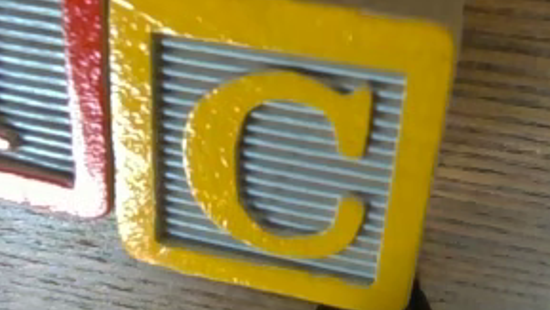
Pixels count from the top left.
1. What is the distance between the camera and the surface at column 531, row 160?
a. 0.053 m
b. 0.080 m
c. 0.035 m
b
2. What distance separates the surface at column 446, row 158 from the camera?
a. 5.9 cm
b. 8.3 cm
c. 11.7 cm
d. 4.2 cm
b
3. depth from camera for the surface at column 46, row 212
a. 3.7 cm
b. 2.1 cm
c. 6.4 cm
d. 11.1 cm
d
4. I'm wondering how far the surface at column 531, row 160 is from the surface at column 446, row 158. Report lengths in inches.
0.5 in
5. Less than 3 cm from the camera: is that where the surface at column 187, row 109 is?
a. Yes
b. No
b
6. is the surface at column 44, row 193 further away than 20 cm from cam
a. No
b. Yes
a
